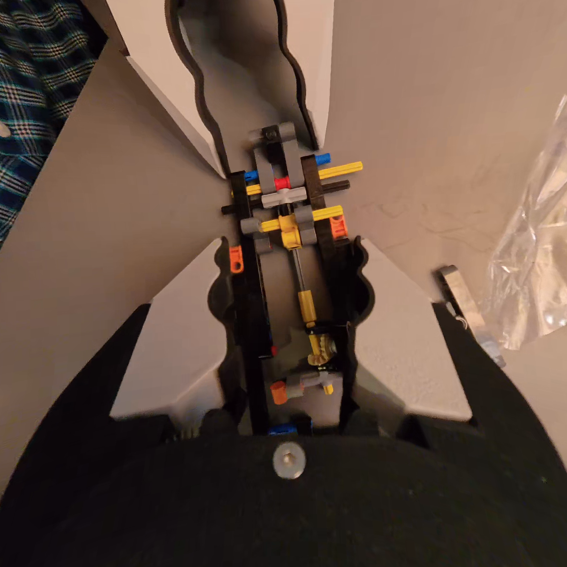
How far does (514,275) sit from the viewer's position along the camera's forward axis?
140 mm

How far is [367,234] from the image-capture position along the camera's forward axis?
15.1 centimetres

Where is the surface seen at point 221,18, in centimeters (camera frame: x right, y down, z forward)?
(-3.7, -15.9, 15.8)

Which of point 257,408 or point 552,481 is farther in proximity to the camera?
point 257,408

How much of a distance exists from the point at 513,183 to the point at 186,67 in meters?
0.17

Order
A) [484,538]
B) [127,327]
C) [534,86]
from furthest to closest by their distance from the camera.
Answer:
1. [534,86]
2. [127,327]
3. [484,538]

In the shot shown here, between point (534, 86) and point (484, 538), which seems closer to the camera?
point (484, 538)

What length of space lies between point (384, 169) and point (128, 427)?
0.15 metres

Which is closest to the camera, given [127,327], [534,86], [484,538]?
[484,538]

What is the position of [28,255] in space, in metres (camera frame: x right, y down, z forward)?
(-0.159, -0.019, 0.181)

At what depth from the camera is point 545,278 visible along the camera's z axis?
0.451ft

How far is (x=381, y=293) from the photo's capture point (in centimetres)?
9.4

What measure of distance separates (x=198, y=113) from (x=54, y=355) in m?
0.17

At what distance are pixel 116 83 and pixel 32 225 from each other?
0.10 m

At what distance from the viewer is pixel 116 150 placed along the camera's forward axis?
17.1cm

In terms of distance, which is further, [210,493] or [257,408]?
[257,408]

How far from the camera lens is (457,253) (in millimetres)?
144

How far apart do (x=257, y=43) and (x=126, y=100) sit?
3.43 inches

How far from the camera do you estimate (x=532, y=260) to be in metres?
0.14

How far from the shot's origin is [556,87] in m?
0.13

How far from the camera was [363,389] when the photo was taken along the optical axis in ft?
0.24

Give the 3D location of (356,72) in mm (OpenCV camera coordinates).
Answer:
(41, -120, 148)

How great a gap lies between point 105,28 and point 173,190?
0.08 m
